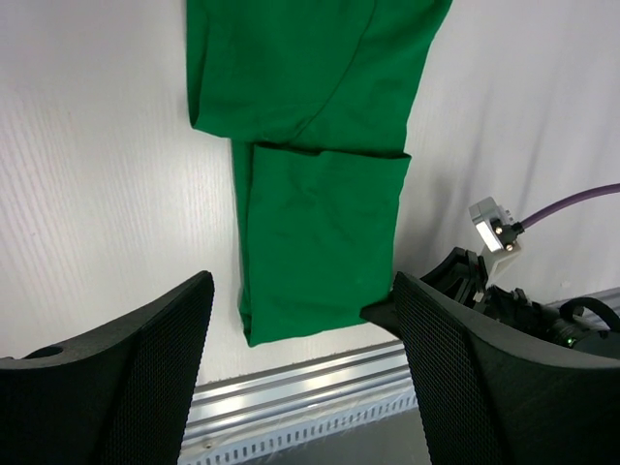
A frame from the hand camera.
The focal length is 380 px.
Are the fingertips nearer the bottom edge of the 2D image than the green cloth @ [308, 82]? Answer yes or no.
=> Yes
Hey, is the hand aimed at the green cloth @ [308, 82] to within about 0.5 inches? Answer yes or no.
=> No
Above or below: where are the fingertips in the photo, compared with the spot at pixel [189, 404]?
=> Above
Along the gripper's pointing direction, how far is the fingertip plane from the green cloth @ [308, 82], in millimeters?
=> 197
